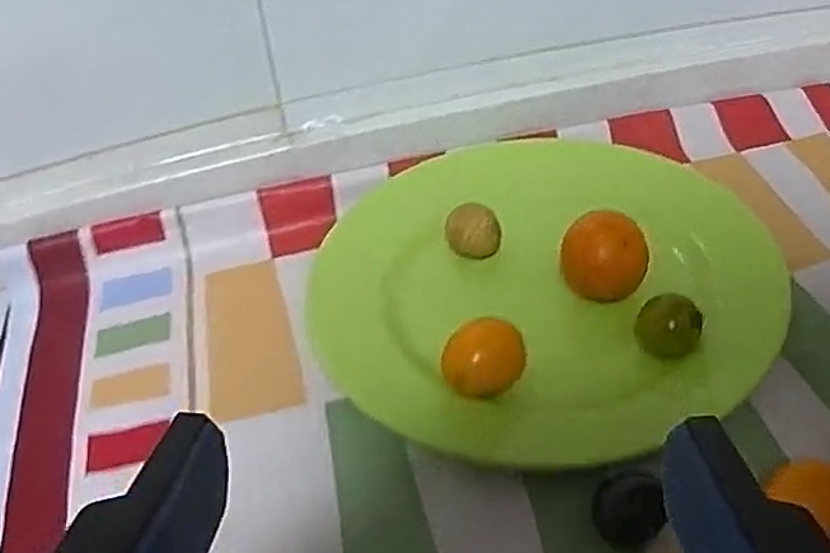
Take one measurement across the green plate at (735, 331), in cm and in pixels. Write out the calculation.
Actual size ≈ 21.8 cm
Edges: (305, 284), (790, 325)
Size in pixels = √((790 − 305)² + (325 − 284)²) = 487 px
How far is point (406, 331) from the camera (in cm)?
34.4
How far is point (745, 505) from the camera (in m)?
0.09
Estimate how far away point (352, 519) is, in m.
0.28
